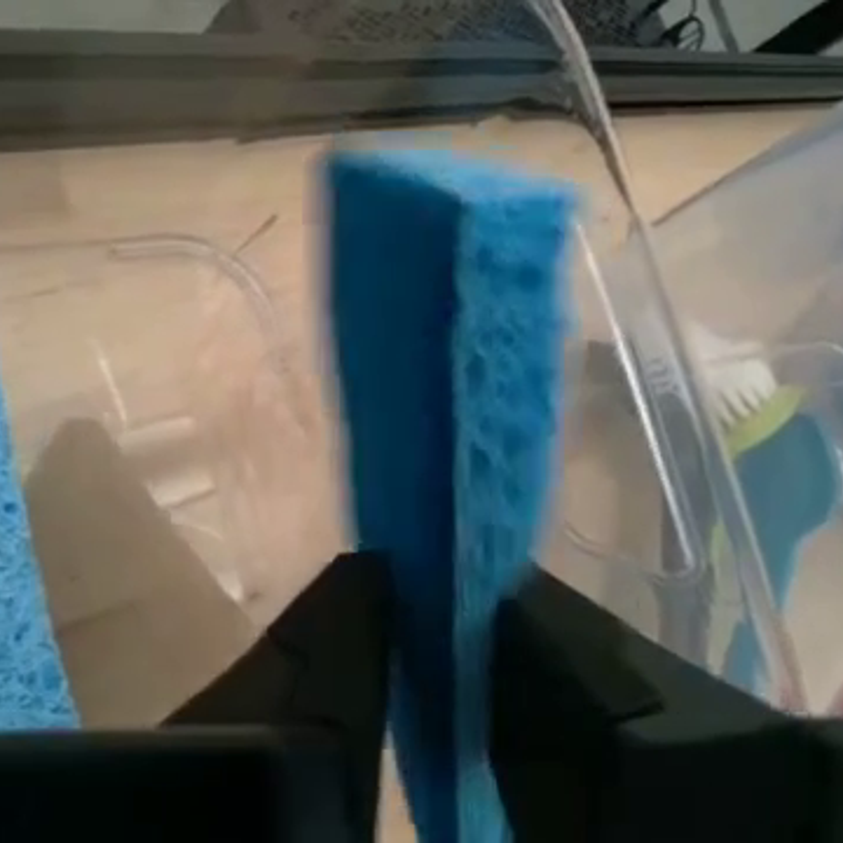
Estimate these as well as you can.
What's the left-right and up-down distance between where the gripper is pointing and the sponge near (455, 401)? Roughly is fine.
2 mm right and 30 mm up
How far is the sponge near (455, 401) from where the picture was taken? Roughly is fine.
81 mm
